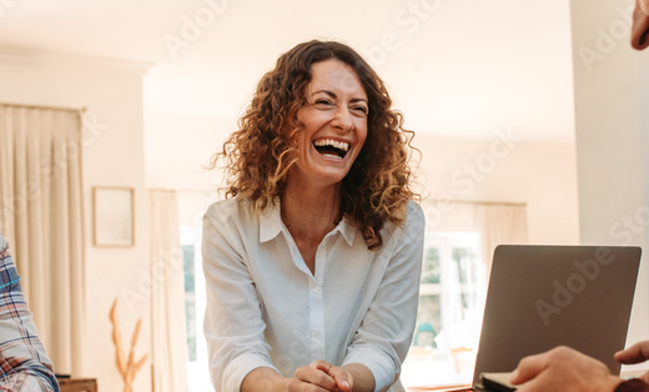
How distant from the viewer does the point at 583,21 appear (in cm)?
419

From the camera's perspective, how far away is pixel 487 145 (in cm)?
1099

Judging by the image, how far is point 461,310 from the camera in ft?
37.3

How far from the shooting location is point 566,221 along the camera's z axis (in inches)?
461

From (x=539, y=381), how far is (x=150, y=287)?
23.6 feet

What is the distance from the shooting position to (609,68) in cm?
394

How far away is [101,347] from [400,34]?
9.74ft

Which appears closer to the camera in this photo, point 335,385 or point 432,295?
point 335,385

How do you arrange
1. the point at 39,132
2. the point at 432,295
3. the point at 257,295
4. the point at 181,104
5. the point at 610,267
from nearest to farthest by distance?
the point at 610,267 < the point at 257,295 < the point at 39,132 < the point at 181,104 < the point at 432,295

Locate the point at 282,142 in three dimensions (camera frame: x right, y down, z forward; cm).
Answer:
(-9, -12, 214)

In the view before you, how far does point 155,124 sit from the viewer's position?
8859 millimetres

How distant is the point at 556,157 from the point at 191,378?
526cm

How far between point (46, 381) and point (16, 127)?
5.19m

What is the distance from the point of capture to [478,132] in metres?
10.3

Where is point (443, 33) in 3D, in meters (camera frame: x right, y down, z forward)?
(0.76, -1.04, 6.22)

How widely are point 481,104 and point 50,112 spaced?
3.86 m

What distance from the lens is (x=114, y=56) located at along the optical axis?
22.1 ft

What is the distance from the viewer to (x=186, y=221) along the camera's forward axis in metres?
9.22

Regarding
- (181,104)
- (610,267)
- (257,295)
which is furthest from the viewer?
(181,104)

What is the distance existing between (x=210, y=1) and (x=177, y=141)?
361 cm

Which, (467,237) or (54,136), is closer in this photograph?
(54,136)

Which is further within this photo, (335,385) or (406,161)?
(406,161)

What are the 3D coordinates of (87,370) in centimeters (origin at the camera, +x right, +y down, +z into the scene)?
(-162, 120, 666)
